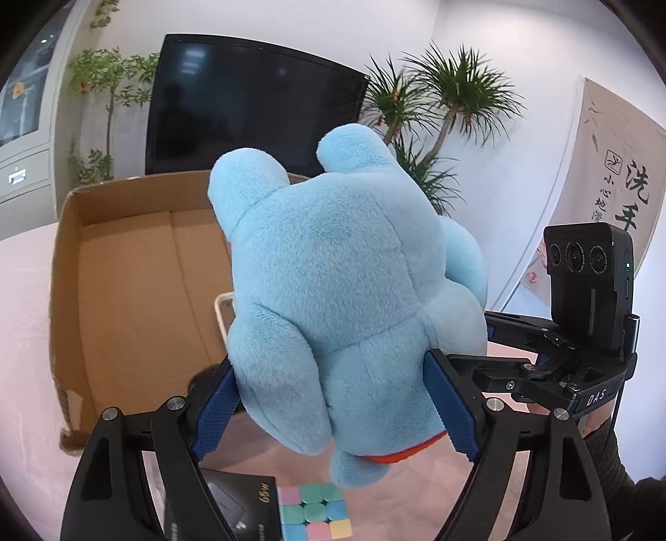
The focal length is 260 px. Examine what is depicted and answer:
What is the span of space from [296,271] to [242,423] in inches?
9.42

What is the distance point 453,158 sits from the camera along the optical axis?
1.62 meters

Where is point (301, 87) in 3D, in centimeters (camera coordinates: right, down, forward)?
(-15.9, -100.5, 104.5)

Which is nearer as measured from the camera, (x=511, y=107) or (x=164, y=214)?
(x=164, y=214)

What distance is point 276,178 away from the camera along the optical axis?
10.4cm

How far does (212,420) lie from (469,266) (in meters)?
0.15

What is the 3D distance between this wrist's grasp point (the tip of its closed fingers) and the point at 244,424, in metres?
0.20

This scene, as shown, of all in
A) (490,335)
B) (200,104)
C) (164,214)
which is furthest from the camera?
(200,104)

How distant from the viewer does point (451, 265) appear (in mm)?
139

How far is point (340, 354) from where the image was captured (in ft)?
0.33

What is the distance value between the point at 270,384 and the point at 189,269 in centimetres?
28.2

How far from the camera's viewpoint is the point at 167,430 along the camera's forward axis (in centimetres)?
5.7

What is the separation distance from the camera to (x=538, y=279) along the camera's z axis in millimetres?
1546

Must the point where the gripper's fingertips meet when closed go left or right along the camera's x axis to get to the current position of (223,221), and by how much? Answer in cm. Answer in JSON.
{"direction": "left", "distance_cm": 4.8}

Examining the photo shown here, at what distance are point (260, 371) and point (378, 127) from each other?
1.73m

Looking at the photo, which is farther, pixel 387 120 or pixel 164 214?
pixel 387 120

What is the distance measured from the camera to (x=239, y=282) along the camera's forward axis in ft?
0.33

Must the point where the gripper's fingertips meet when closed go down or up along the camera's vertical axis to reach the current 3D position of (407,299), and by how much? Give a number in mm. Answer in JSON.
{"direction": "up", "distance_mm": 27}

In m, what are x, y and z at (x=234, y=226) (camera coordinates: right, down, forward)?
(-0.041, -0.023, 0.102)

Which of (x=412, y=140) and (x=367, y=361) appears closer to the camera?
(x=367, y=361)

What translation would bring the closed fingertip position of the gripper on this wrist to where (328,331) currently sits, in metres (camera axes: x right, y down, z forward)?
(-0.001, -0.015, -0.032)

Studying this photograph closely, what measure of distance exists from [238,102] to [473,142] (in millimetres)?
1603

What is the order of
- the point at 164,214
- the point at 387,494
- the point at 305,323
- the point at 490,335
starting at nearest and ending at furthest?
the point at 305,323 < the point at 490,335 < the point at 387,494 < the point at 164,214

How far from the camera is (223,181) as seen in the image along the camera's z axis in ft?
0.33

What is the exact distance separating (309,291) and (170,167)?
123.2 centimetres

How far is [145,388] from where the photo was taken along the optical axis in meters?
0.21

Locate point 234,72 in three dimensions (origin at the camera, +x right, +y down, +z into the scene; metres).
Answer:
(-0.440, -0.948, 0.811)
